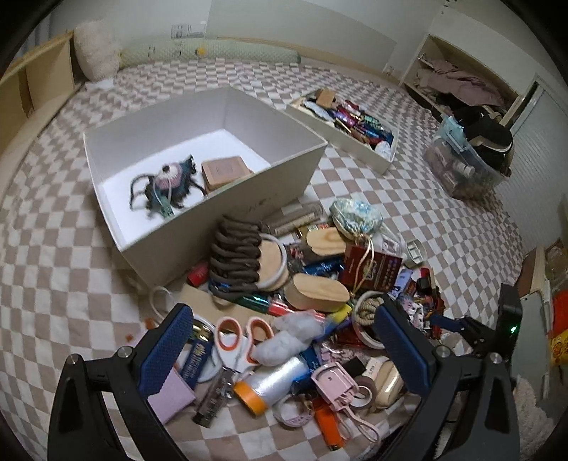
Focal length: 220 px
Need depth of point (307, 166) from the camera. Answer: Roughly 12.2 inches from the viewpoint.
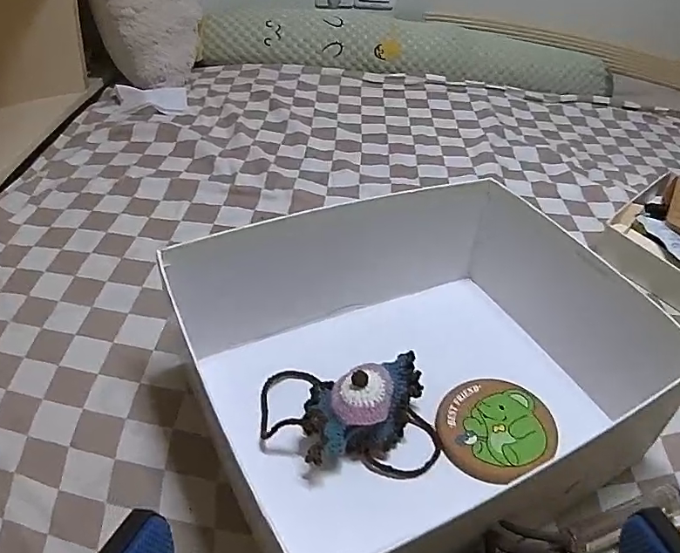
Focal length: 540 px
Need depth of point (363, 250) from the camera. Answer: Roughly 18.0 inches from the viewpoint.
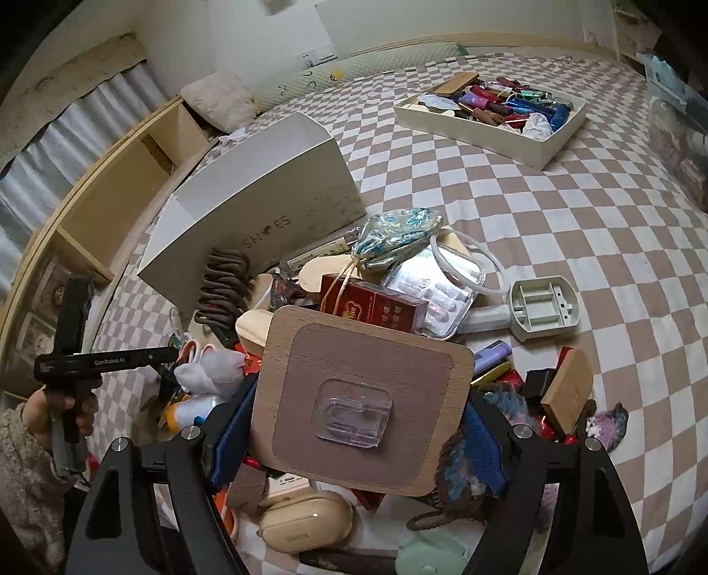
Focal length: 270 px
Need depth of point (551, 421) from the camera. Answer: Roughly 5.3 inches from the viewpoint.
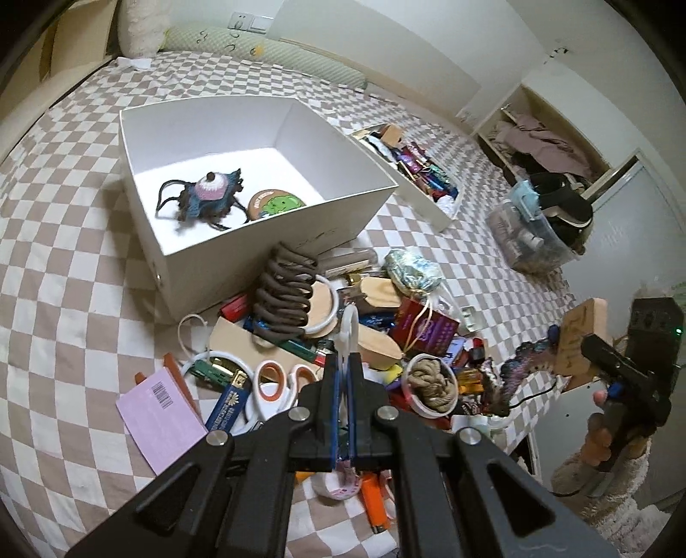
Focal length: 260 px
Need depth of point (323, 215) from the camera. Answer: Roughly 10.3 inches from the viewpoint.
